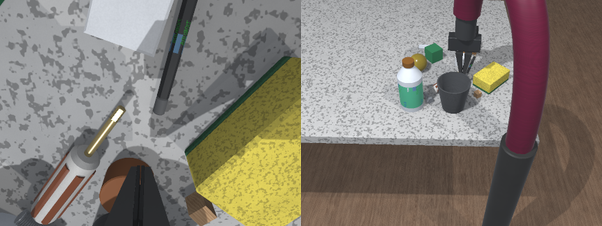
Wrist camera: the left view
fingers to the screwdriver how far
Approximately 4.9 centimeters.

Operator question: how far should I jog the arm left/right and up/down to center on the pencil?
Right 2.7 centimeters, up 9.4 centimeters.

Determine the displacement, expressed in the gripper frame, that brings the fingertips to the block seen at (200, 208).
Right 4.5 centimeters, down 4.6 centimeters, forward 1.2 centimeters.

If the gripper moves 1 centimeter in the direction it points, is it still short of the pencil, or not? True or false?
True.

